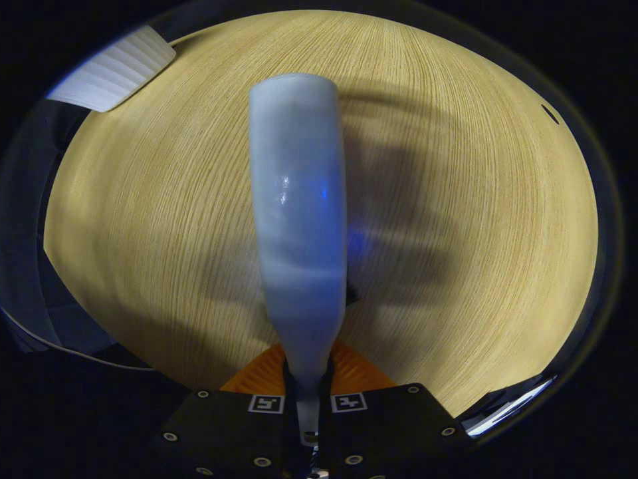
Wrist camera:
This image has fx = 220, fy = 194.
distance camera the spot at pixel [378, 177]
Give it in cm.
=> roughly 12.4 cm
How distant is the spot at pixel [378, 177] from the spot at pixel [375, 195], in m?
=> roughly 0.013 m
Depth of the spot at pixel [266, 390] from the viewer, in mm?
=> roughly 70 mm
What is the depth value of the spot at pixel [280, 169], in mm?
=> roughly 67 mm
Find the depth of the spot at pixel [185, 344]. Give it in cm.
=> roughly 13.7 cm
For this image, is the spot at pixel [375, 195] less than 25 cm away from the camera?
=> yes
